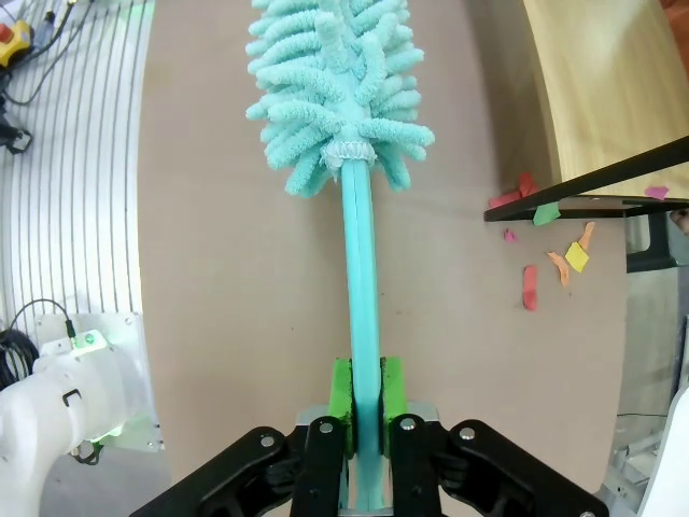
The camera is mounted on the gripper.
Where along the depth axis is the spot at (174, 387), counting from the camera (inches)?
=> 17.4in
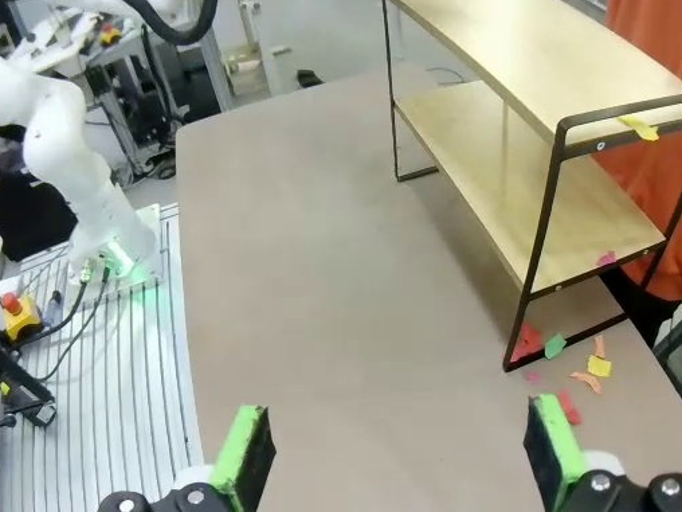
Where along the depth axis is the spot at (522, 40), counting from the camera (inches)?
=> 16.2in
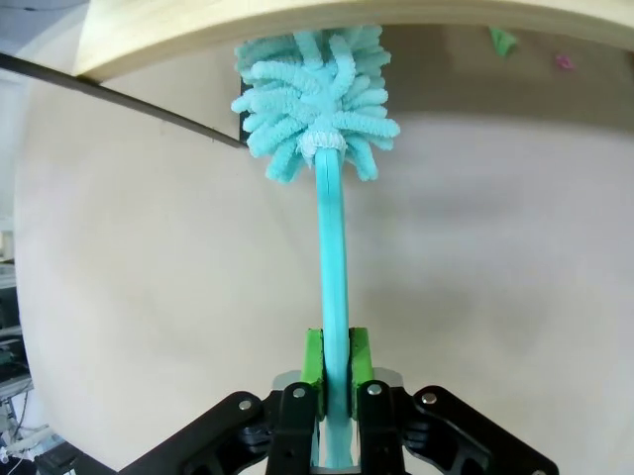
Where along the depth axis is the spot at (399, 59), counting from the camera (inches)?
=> 9.0in
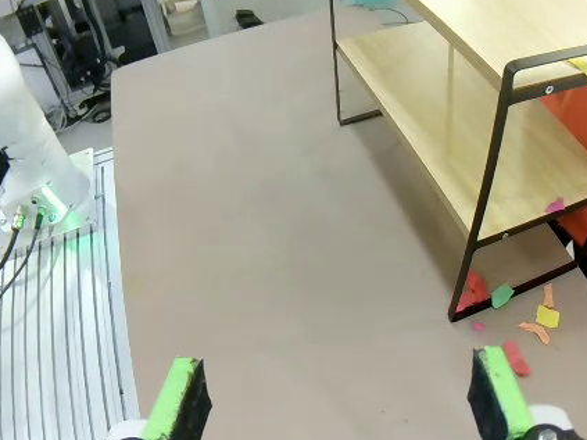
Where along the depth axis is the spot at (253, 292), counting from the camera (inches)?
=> 25.8in
